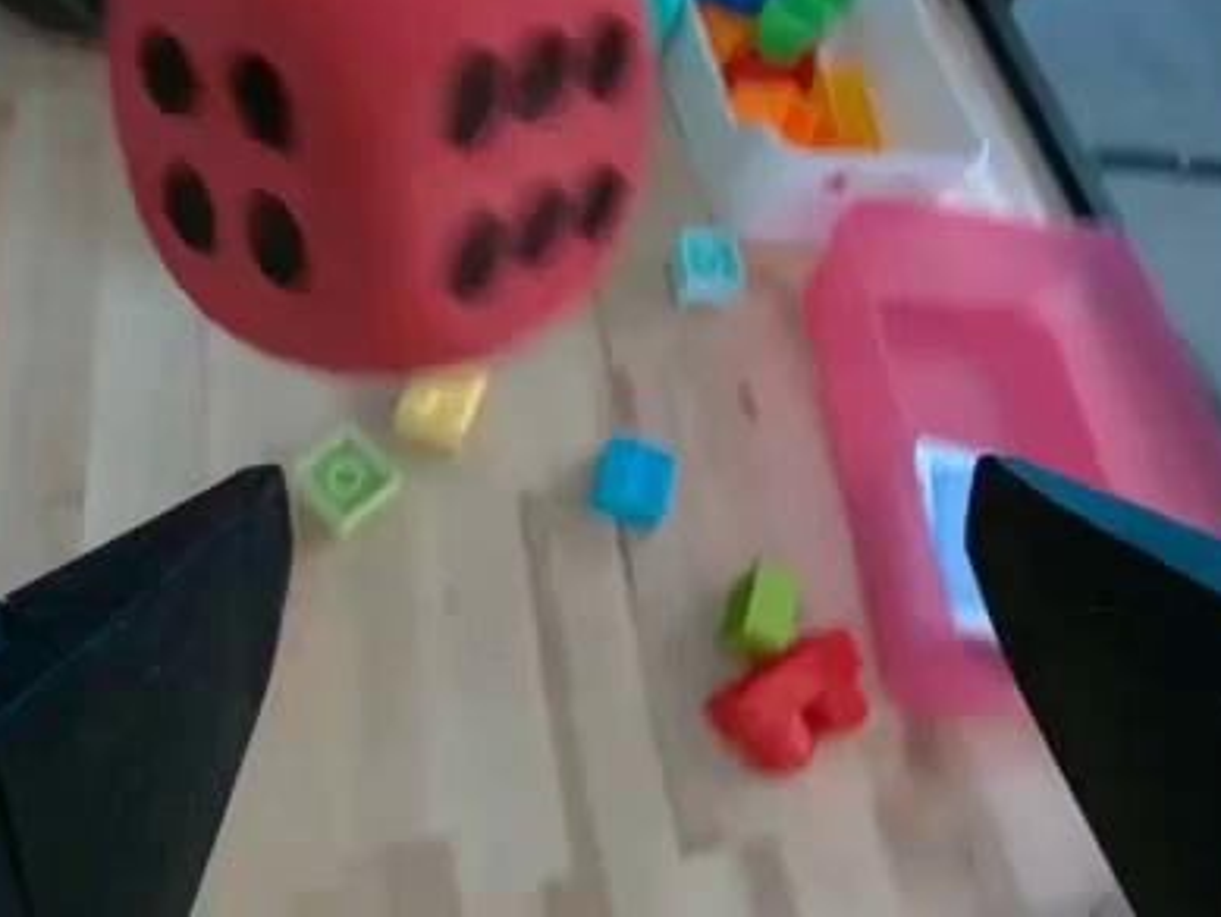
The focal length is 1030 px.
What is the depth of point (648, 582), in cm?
45.0
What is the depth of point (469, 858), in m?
0.373
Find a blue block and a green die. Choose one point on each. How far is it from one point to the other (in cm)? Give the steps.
Blue block: at (635, 472), depth: about 45.4 cm
Green die: at (349, 478), depth: about 41.9 cm
Difference in the image plane: about 11.9 cm
Depth difference = 45.4 - 41.9 = 3.5 cm
Distance = sqrt(difference in the image plane^2 + depth difference^2) = sqrt(11.9^2 + 3.5^2) = 12.4 cm
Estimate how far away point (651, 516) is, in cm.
44.8
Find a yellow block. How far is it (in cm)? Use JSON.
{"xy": [425, 431], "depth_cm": 44.9}
